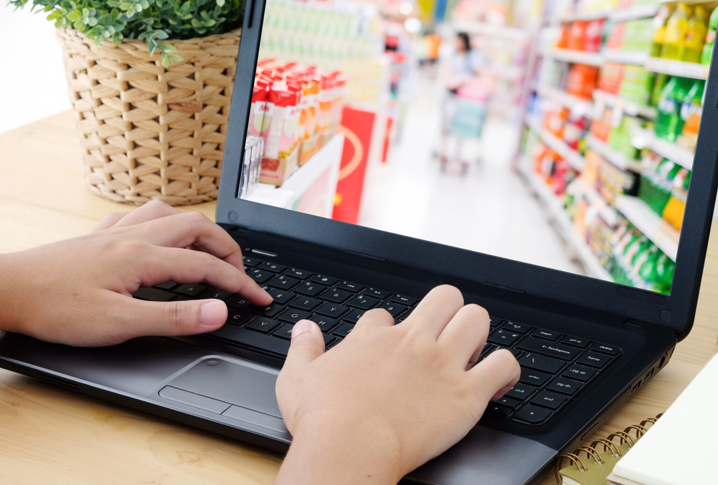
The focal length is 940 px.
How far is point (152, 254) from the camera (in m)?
0.54
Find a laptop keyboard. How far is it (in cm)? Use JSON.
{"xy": [352, 300], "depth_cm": 56.6}
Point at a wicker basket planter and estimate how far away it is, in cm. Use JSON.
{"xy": [152, 116], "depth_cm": 71.6}
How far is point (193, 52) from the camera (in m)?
0.71
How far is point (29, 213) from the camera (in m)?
0.74
